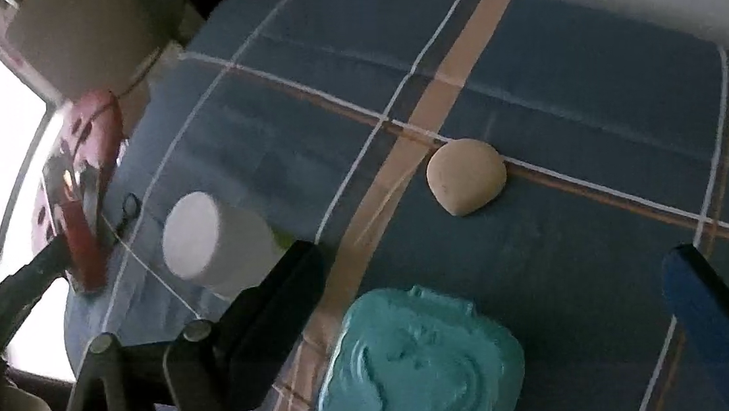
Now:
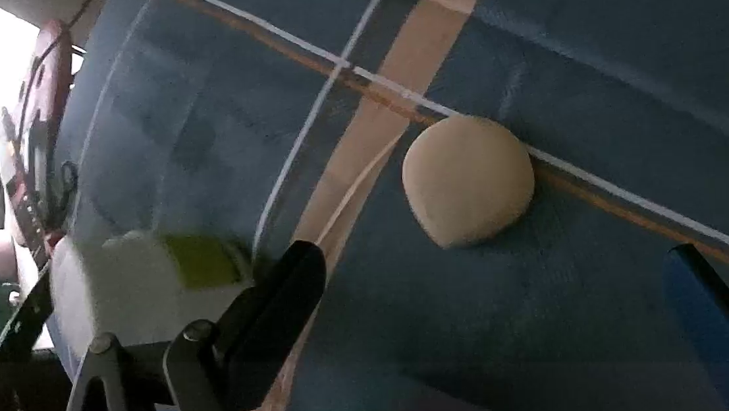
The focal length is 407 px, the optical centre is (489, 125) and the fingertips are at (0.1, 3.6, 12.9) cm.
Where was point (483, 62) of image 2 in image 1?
[472, 112]
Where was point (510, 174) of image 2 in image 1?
[491, 166]
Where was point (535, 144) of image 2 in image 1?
[506, 154]
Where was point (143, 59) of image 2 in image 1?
[217, 117]
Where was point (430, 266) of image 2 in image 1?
[446, 228]
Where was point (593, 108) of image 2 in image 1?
[539, 132]
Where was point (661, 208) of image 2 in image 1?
[588, 183]
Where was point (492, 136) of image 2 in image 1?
[480, 147]
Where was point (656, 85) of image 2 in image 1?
[578, 115]
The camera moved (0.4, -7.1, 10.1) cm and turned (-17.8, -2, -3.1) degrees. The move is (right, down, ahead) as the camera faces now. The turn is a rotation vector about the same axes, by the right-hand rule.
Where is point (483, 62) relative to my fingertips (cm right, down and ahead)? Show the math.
In image 1: (472, 112)
Lens distortion: small
With the camera's turn undone = (472, 112) rotated by (17.8, 2, 3.1) degrees = (490, -21)
Disparity in y = -21 - 62 = -83 px
Pixels from centre = -21 - 125 = -146 px
Depth = (focal length × move down - pixels from centre × move ahead) / disparity = (407 × (-7.1) - (-146) × 10.1) / (-83) = (-2889.7 - (-1474.6)) / (-83) = -1415.1 / (-83) = 17.0 cm
Right of the camera = (x - centre x) × depth / focal length = (483 - 489) × 17.0 / 407 = -0.3 cm
Down from the camera = (y - centre y) × depth / focal length = (62 - 125) × 17.0 / 407 = -2.6 cm
From the fingertips = (right, down, depth) - fingertips = (-0.3, -2.6, 17.0) - (0.1, 3.6, 12.9) = (-0.4, -6.2, 4.1) cm
Between the fingers? no
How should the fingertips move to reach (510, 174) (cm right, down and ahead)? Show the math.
In image 1: (491, 166)
Lens distortion: small
With the camera's turn undone = (491, 166) rotated by (17.8, 2, 3.1) degrees = (507, 39)
Disparity in y = 39 - 174 = -135 px
Pixels from centre = 39 - 125 = -86 px
Depth = (focal length × move down - pixels from centre × move ahead) / disparity = (407 × (-7.1) - (-86) × 10.1) / (-135) = (-2889.7 - (-868.6)) / (-135) = -2021.1 / (-135) = 15.0 cm
Right of the camera = (x - centre x) × depth / focal length = (510 - 489) × 15.0 / 407 = 0.8 cm
Down from the camera = (y - centre y) × depth / focal length = (174 - 125) × 15.0 / 407 = 1.8 cm
From the fingertips = (right, down, depth) - fingertips = (0.8, 1.8, 15.0) - (0.1, 3.6, 12.9) = (0.7, -1.8, 2.1) cm
Between the fingers? no
